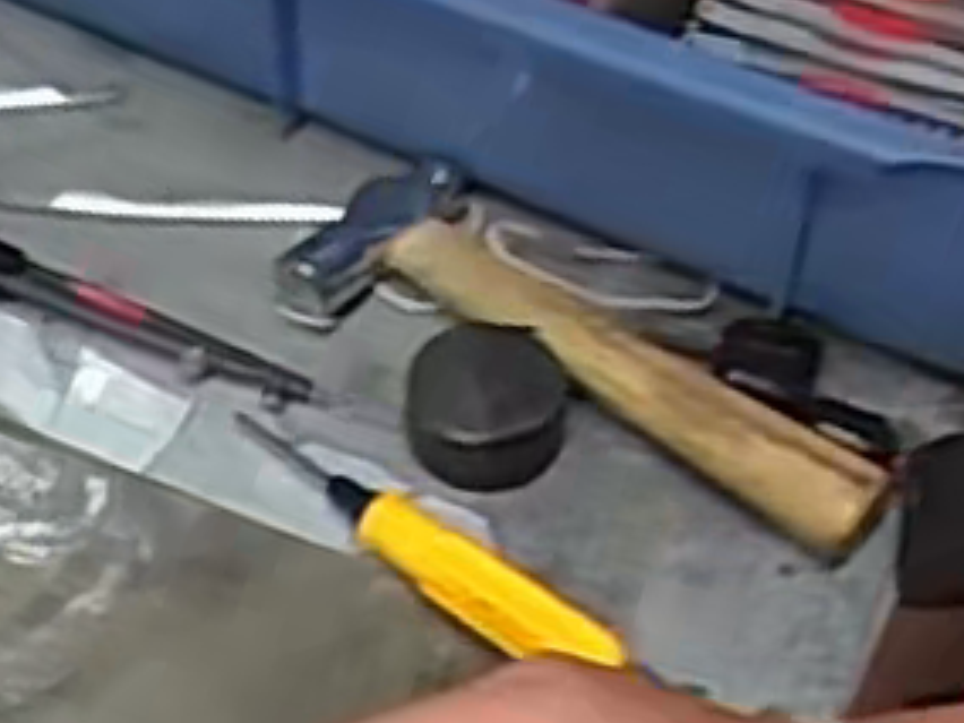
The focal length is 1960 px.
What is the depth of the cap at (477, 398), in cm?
47.9
